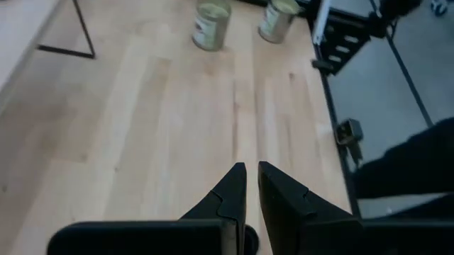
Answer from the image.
The printed label at column 203, row 35 — depth? No need to be exact.
0.50 m
In this image, is the printed label at column 203, row 35 narrower than 0.03 m? True or false?
false
